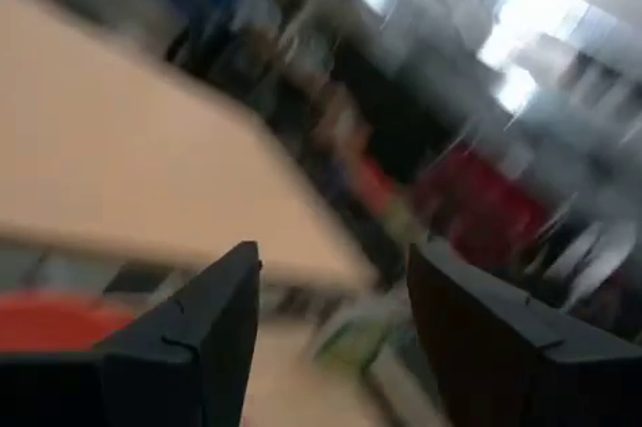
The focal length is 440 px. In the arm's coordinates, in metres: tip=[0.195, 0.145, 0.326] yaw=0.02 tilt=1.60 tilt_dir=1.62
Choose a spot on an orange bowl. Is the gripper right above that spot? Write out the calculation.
Orange bowl: pixel (12, 326)
Spot straight below the gripper: below the image
Gap right in the image ≈ -0.067 m
Gap up in the image ≈ 0.169 m
Image right, in the arm's axes = (cos(yaw), sin(yaw)) = (cos(0.02), sin(0.02)) = (1.000, 0.020)
Image up, in the arm's axes = (-sin(yaw), cos(yaw)) = (-0.020, 1.000)
Move = gap right × image right + gap up × image up = -0.067 × (1.000, 0.020) + 0.169 × (-0.020, 1.000) = (-0.070, 0.168) m
Goal = tip + move = (0.195, 0.145) + (-0.070, 0.168) = (0.125, 0.313) m
Distance to move = √((-0.070)² + 0.168²) = 0.182 m
Lined up (within 0.02 m)? 0.182 ≥ 0.02, so no
